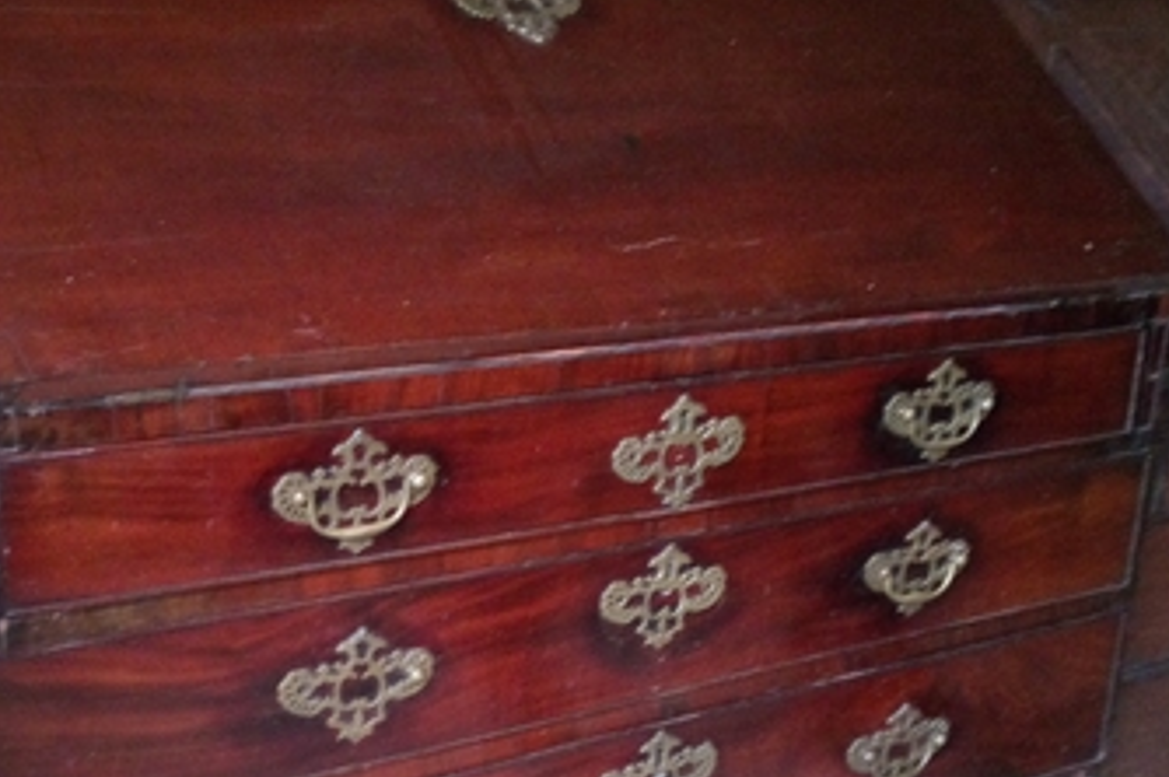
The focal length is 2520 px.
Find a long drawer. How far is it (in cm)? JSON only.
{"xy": [491, 659], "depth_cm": 167.1}
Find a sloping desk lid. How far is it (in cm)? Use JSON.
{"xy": [393, 152], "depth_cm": 166.3}
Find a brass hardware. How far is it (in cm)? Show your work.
Location: (355, 491)
Opposite edges: (274, 509), (439, 474)
Size in the image = sqrt((439 - 274)**2 + (509 - 474)**2) = 169 px
True size ~ 10.4 cm
Depth = focal length * true size / size in the image = 2520 * 10.4 / 169 = 155.1 cm
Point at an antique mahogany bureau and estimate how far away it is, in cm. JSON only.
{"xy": [432, 593], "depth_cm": 162.3}
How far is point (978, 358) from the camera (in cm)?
179.9
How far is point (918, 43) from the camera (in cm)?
197.3
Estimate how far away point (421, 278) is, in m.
1.598
